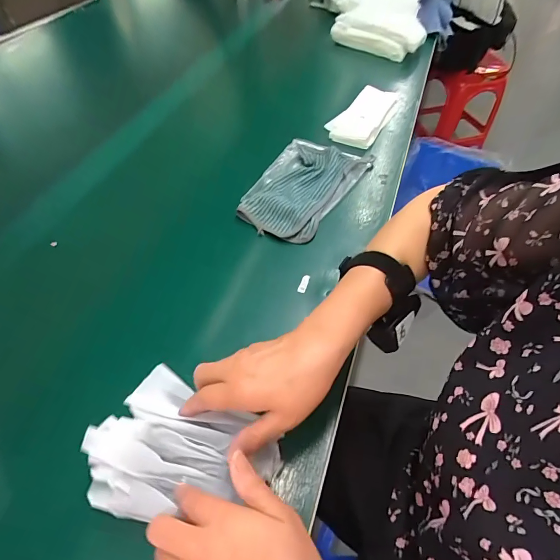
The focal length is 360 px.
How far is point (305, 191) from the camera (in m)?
0.57
